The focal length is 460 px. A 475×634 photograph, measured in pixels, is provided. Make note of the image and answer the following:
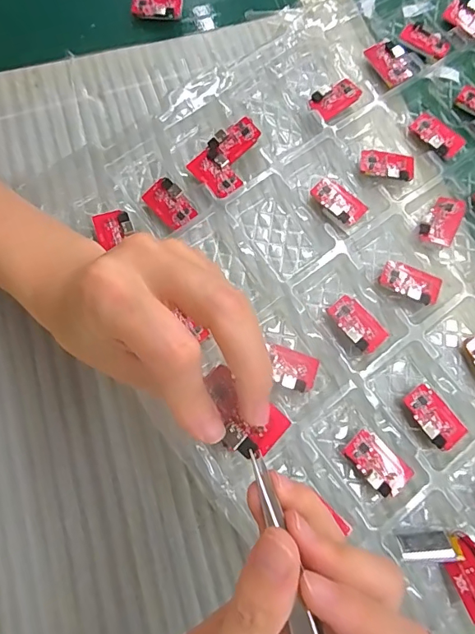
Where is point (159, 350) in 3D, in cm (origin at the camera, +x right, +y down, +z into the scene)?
(-2.5, 1.0, 14.9)

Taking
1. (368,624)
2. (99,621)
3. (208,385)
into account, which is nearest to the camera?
(368,624)

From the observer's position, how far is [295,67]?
314mm

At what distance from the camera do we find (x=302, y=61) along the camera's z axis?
1.030 ft

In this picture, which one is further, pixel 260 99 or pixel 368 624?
pixel 260 99

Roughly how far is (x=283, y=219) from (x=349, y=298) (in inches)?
2.66

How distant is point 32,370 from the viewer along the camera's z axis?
27.8 cm

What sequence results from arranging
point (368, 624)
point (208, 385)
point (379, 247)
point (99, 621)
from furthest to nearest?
point (379, 247) > point (99, 621) > point (208, 385) > point (368, 624)

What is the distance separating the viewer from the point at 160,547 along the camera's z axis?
0.256 m

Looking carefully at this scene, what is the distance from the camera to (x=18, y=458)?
27.1 centimetres

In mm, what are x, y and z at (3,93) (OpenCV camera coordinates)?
(-161, -156, 313)

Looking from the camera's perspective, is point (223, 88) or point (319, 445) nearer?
point (319, 445)

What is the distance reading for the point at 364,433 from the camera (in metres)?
0.260

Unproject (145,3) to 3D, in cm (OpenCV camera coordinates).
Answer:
(-6.6, -23.0, 32.3)

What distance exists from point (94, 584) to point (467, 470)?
0.696ft

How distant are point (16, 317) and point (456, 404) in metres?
0.268

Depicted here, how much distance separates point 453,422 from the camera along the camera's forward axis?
0.261 metres

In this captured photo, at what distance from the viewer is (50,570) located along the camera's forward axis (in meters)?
0.258

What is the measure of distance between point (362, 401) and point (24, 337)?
204 millimetres

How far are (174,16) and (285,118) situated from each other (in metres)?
0.121

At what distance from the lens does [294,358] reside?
270mm

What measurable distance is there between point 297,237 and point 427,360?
0.111 meters

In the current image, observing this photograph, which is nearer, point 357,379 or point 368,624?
point 368,624
